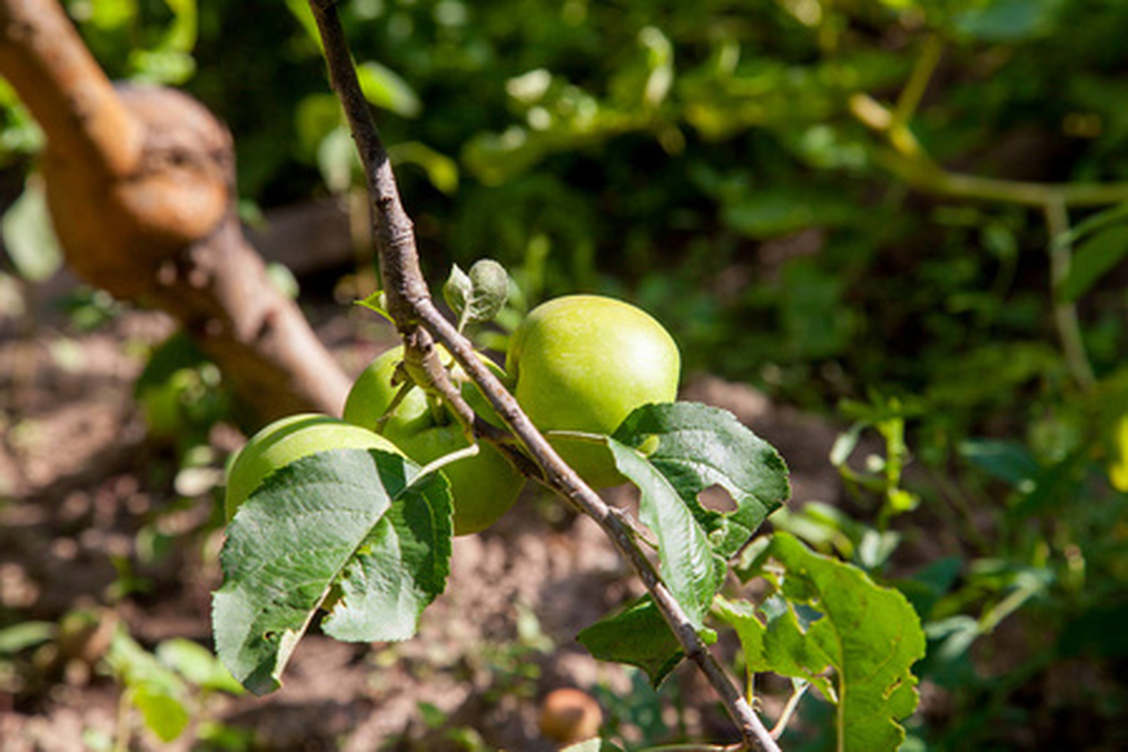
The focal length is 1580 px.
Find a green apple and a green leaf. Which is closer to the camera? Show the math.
Green apple: pixel (590, 374), depth ≈ 54.6 cm
Green leaf: pixel (324, 552), depth ≈ 49.6 cm
Comparison: 49.6 < 54.6
Answer: green leaf
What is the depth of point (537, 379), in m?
0.55
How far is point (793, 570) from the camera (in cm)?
52.6
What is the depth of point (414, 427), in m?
0.56
